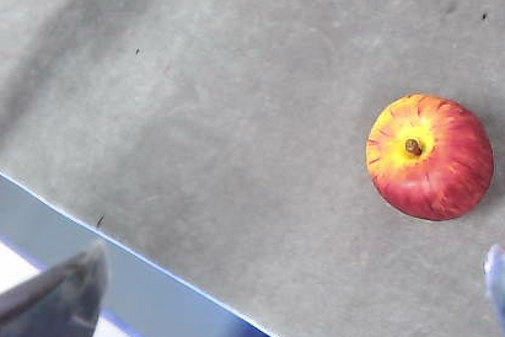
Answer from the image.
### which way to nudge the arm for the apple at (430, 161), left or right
right

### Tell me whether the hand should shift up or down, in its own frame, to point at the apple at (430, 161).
down

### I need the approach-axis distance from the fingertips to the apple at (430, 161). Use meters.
approx. 0.162 m

